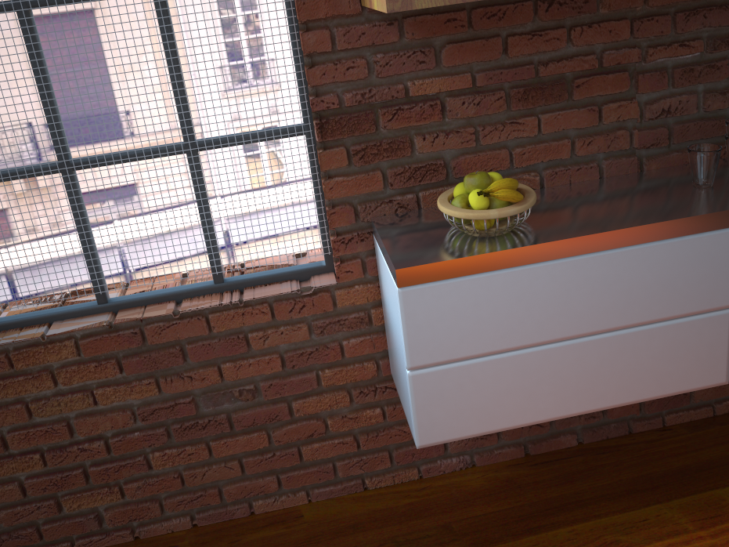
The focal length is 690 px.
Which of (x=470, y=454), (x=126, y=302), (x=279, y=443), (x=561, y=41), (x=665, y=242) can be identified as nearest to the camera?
(x=665, y=242)

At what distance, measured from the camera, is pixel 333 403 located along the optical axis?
2022 millimetres

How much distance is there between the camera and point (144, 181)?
17.0 ft

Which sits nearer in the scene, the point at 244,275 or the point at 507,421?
the point at 507,421

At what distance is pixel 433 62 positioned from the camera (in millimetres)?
1662

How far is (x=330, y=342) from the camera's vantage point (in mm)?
1954

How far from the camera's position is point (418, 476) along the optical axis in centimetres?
217

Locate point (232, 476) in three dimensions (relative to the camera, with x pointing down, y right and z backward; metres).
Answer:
(0.58, -0.38, -2.07)

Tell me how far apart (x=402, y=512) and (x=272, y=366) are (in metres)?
0.57

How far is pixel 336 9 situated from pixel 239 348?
3.04ft

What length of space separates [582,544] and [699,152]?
3.46 ft

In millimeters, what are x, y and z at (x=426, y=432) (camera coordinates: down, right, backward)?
(374, 147, -1688)

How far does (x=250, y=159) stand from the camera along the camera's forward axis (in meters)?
5.38

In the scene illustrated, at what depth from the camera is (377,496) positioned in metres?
2.14

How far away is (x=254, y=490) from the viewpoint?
2.10m

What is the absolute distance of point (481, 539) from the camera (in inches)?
76.6

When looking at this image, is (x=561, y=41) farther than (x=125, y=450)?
No

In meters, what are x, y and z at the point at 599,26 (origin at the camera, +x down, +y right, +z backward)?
(-0.63, 0.60, -1.69)

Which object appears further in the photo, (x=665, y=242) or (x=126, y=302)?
(x=126, y=302)

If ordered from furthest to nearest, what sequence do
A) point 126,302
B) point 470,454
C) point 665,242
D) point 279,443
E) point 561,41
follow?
point 470,454, point 279,443, point 126,302, point 561,41, point 665,242

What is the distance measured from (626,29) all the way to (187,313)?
1.36 metres

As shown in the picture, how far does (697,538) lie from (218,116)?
4.30 metres

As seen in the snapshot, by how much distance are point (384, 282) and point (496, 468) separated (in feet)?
2.60
